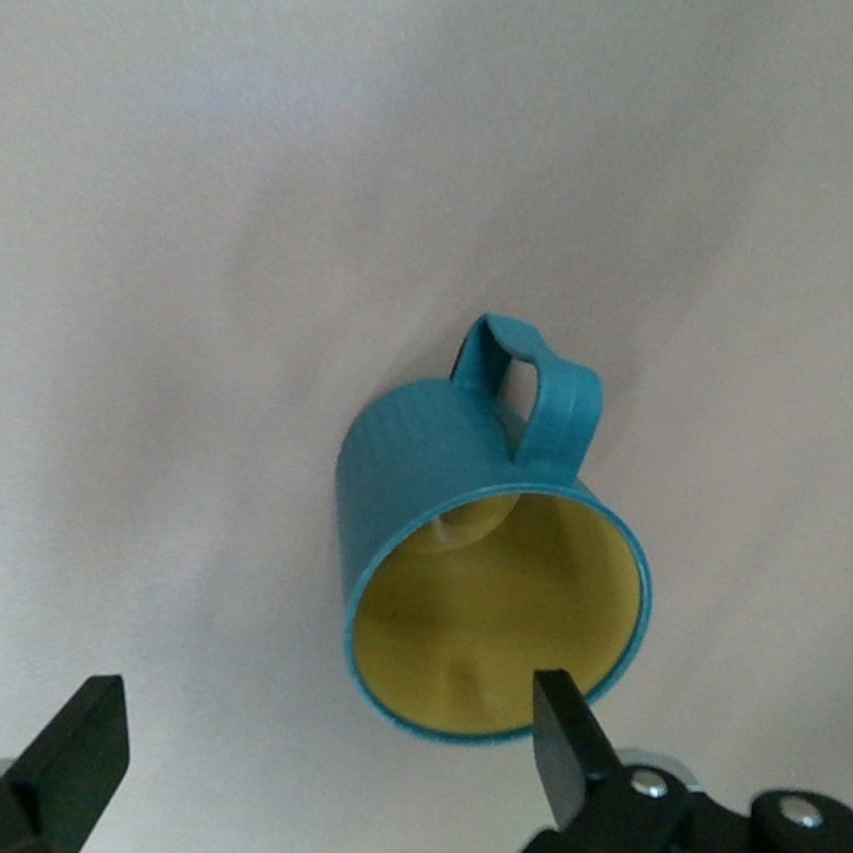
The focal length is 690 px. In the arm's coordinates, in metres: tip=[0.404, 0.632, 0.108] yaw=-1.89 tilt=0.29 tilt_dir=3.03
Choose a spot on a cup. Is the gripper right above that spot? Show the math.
Cup: pixel (489, 573)
Going straight down, the gripper lands at: (328, 485)
Offset right in the picture: about 0.055 m
Offset up in the picture: about -0.020 m
Picture right, in the arm's axes = (cos(yaw), sin(yaw)) = (cos(-1.89), sin(-1.89)) = (-0.314, -0.949)
Picture up, in the arm's axes = (-sin(yaw), cos(yaw)) = (0.949, -0.314)
Move = offset right * picture right + offset up * picture up = 0.055 * (-0.314, -0.949) + (-0.020) * (0.949, -0.314) = (-0.036, -0.046) m
Goal = tip + move = (0.404, 0.632) + (-0.036, -0.046) = (0.368, 0.586) m
Distance to move = sqrt((-0.036)^2 + (-0.046)^2) = 0.058 m
Lined up (within 0.02 m)? 0.058 >= 0.02, so no
